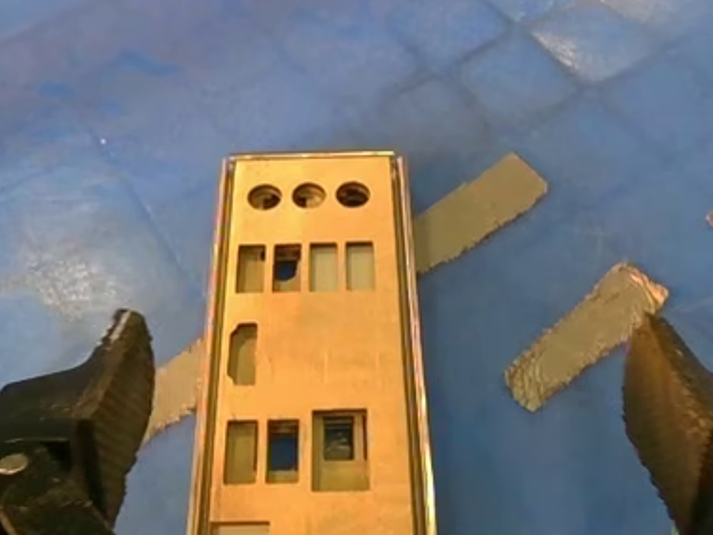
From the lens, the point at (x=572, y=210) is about 21.4 cm away.
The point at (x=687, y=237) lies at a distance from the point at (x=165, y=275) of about 13.2 cm.
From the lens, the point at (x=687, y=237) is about 20.7 cm away.
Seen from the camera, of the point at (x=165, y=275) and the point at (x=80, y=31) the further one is the point at (x=80, y=31).
